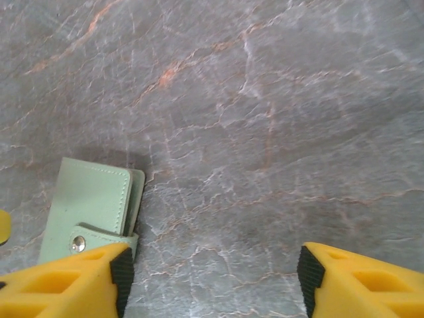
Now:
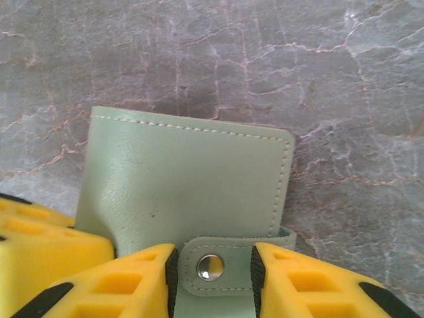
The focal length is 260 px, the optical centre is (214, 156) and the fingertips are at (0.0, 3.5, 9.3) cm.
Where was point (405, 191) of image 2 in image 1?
[267, 204]
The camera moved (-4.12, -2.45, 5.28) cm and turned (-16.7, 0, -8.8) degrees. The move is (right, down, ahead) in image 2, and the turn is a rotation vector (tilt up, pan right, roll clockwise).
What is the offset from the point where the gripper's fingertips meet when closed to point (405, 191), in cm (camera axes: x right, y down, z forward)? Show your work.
In image 1: (267, 204)
Lens distortion: small
With the camera's turn undone = (267, 204) rotated by (16.7, 0, 8.8) degrees = (264, 135)
Disparity in x = 264 - 405 = -141 px
Pixels from centre = 264 - 214 = 50 px
Depth = (focal length * move right - pixels from centre * move ahead) / disparity = (260 * (-4.12) - 50 * 5.28) / (-141) = (-1071.2 - 264) / (-141) = -1335.2 / (-141) = 9.5 cm
Right of the camera = (x - centre x) * depth / focal length = (405 - 214) * 9.5 / 260 = 7.0 cm
Down from the camera = (y - centre y) * depth / focal length = (191 - 156) * 9.5 / 260 = 1.3 cm
From the fingertips = (right, down, depth) - fingertips = (7.0, 1.3, 9.5) - (0.0, 3.5, 9.3) = (7.0, -2.2, 0.2) cm
Would the fingertips close on that exact spot? no
